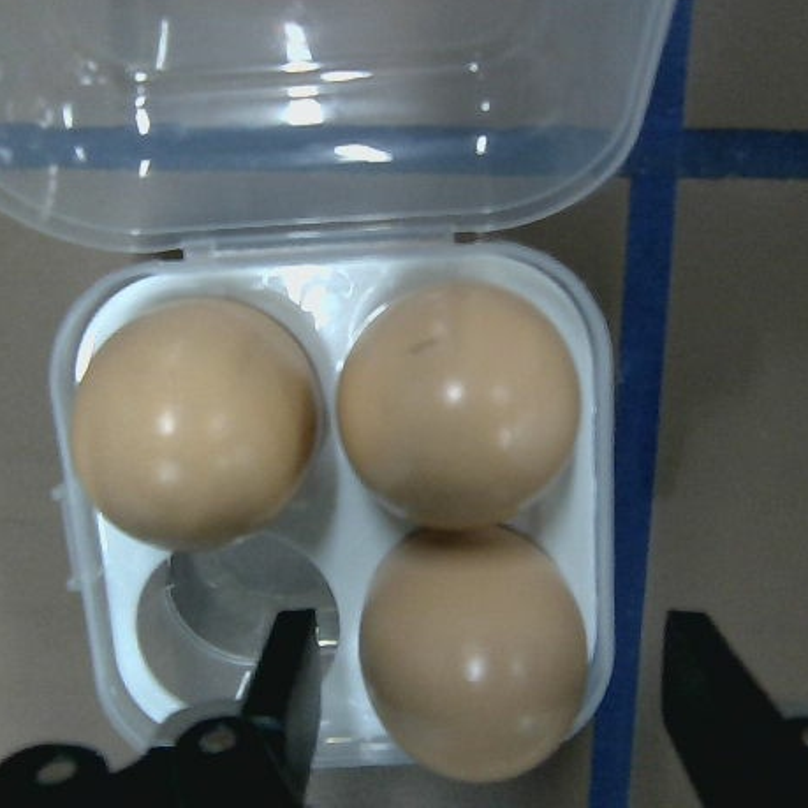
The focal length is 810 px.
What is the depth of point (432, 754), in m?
0.140
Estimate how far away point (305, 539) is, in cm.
15.7
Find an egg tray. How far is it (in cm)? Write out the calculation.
Pixel: (176, 618)
Edges: (329, 245), (338, 764)
Span in pixels = √((338 - 329)² + (764 - 245)²) = 519 px
Physical span ≈ 10.3 cm
Depth = focal length · physical span / span in pixels = 810 · 10.3 / 519 = 16.1 cm
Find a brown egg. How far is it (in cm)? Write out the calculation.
Pixel: (472, 631)
Edges: (362, 660), (585, 649)
Span in pixels = √((585 - 362)² + (660 - 649)²) = 223 px
Physical span ≈ 3.9 cm
Depth = focal length · physical span / span in pixels = 810 · 3.9 / 223 = 14.2 cm
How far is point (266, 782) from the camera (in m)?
0.100
